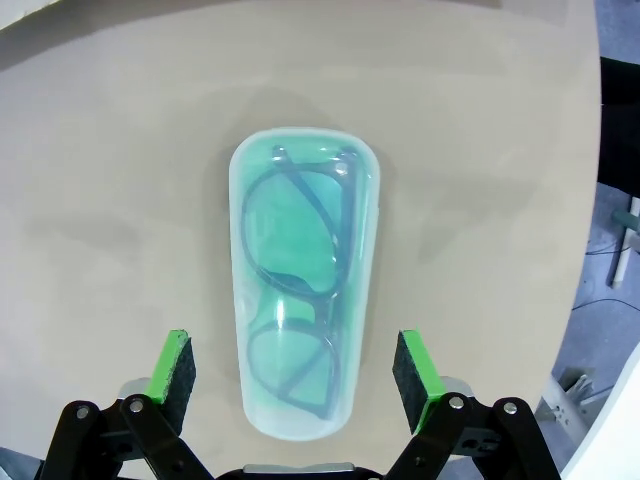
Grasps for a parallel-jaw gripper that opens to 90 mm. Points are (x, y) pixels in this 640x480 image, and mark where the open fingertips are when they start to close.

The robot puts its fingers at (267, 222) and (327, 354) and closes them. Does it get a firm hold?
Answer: No

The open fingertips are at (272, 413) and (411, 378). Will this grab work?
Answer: No

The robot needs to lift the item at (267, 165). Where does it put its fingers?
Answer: [[215, 294], [385, 294]]

